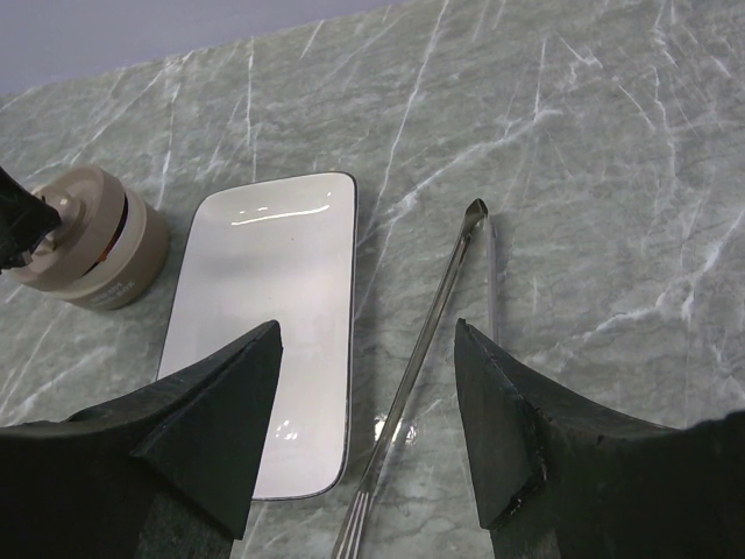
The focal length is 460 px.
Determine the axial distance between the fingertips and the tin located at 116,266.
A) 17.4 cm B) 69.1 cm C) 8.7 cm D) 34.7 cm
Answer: A
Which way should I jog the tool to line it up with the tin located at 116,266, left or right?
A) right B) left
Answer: B
